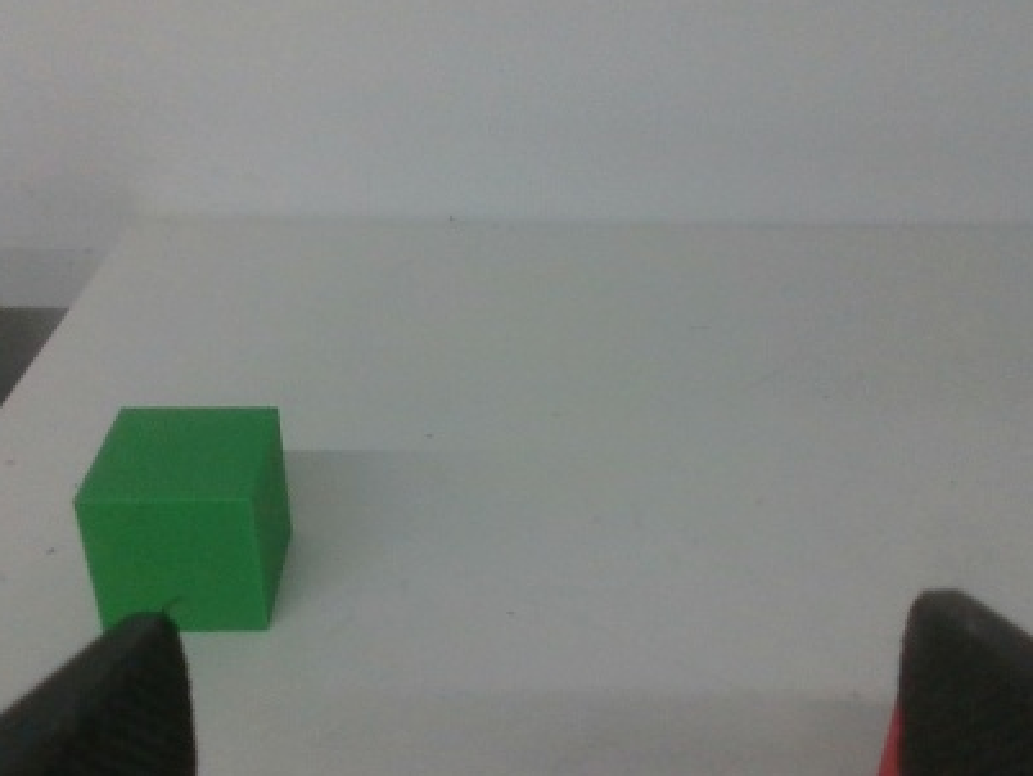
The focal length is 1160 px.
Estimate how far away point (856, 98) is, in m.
0.604
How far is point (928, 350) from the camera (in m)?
0.516
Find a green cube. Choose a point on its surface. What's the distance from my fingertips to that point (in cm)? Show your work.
Where the fingertips would meet: pixel (555, 675), depth ≈ 11.9 cm
Green cube: pixel (186, 517), depth ≈ 34.1 cm
Ahead = object depth − fingertip depth = 34.1 − 11.9 = 22.2 cm
Right of the fingertips ≈ -10.1 cm
Down from the fingertips ≈ 0.7 cm
Straight-line distance = √(ahead² + right² + down²) = √(22.2² + (-10.1)² + 0.7²) = 24.4 cm
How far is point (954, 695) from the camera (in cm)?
10.5
